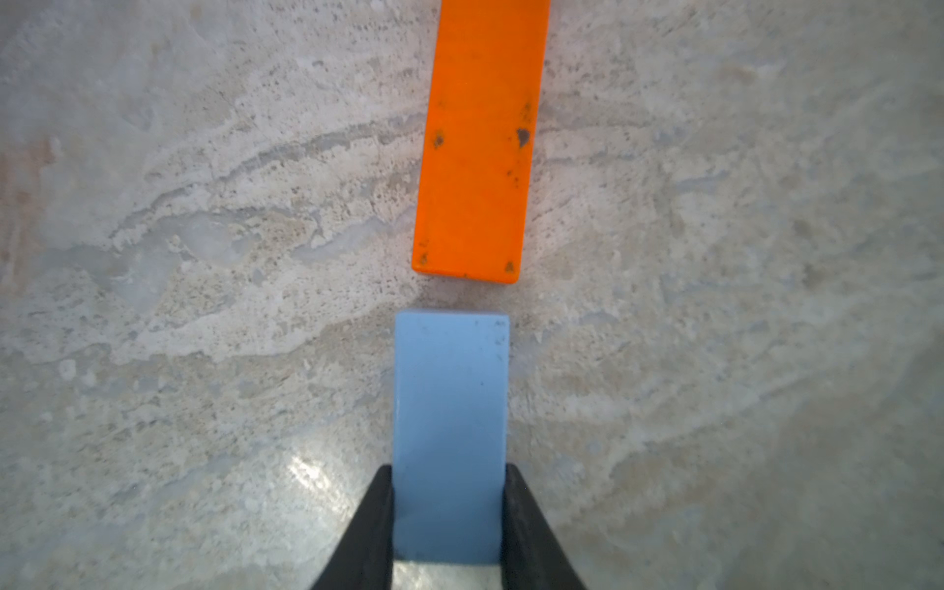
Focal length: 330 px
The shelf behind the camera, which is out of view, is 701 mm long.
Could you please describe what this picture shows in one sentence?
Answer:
A dark two-fingered gripper is positioned around a light blue rectangular block on a mottled grey-beige stone-like surface, with a longer orange block with dark marks lying just beyond it.
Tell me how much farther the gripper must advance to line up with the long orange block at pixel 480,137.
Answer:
3.2 centimeters
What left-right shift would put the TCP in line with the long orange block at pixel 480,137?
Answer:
Right by 0.7 centimeters
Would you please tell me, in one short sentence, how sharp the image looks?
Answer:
The image looks rather soft and slightly blurry.
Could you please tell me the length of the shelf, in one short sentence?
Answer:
The shelf is 701 mm long.
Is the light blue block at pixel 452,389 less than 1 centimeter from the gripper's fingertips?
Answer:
Nope
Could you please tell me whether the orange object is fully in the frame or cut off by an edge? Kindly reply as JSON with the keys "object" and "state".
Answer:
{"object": "orange object", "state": "cut off by the top edge"}
